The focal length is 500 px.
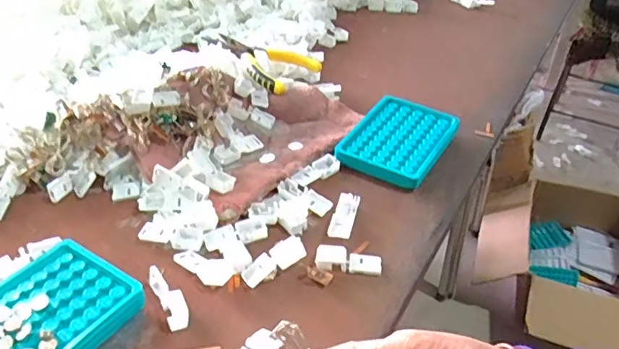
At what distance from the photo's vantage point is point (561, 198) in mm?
1453

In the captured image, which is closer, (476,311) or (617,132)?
(476,311)

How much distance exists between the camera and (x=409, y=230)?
471 mm

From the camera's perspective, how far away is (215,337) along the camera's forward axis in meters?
0.37

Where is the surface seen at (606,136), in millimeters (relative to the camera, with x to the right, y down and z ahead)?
(1083, -139, 1826)

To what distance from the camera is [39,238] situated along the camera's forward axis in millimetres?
464

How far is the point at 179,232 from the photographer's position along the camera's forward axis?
1.481 ft

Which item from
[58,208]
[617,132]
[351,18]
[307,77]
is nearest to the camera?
[58,208]

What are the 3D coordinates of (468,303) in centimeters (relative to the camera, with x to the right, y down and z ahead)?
(40.3, 32.8, 127.1)

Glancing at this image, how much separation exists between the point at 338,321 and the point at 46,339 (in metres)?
0.21

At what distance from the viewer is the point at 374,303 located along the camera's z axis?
395 millimetres

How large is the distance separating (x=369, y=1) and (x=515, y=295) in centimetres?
77.2

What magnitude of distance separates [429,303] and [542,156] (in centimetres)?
82.4

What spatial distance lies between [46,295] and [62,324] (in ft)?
0.11

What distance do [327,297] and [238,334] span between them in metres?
0.08

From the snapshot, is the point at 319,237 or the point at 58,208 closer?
the point at 319,237

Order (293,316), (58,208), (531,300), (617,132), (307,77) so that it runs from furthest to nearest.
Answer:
(617,132) > (531,300) > (307,77) > (58,208) > (293,316)

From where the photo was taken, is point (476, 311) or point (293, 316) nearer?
point (293, 316)

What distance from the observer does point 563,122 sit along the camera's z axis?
6.119 feet

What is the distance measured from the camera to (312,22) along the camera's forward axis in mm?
797

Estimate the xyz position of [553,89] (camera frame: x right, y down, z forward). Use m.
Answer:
(0.983, -0.342, 2.017)

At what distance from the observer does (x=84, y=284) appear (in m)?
0.39

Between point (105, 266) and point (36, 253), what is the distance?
0.264 ft
